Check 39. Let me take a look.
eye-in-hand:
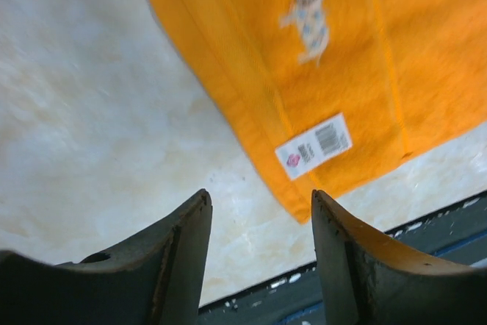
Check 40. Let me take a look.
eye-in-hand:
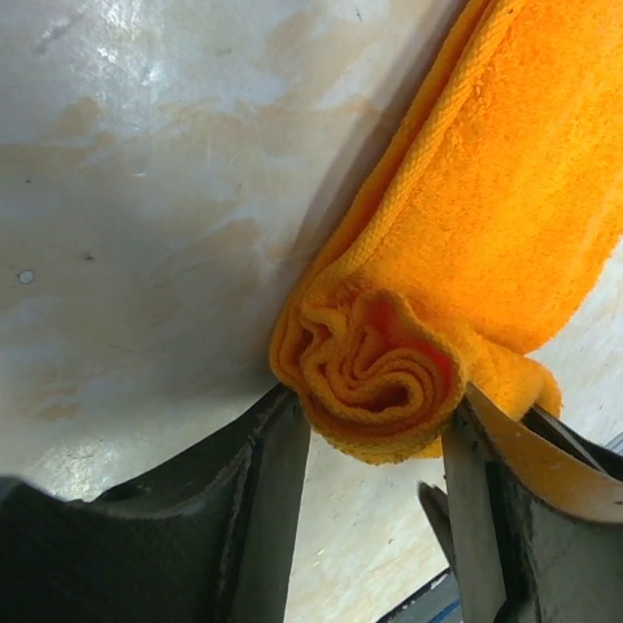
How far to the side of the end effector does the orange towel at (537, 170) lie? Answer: right by 4.8cm
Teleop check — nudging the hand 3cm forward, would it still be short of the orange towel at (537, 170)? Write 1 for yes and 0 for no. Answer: 1
